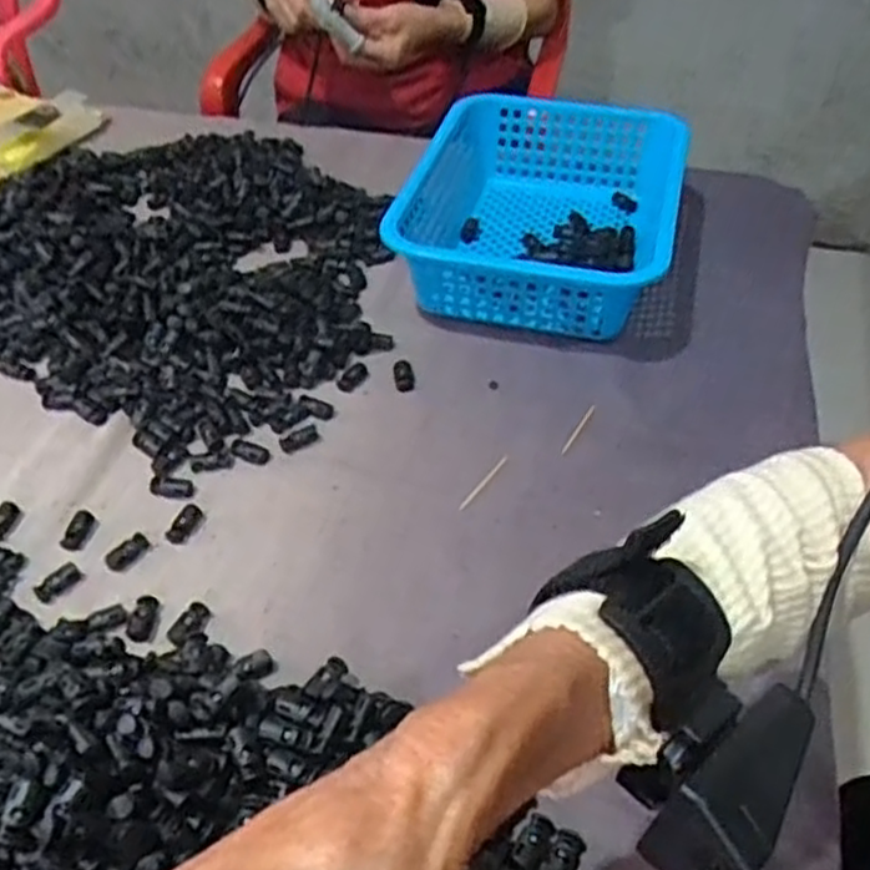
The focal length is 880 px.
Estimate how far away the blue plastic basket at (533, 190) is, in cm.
75.5
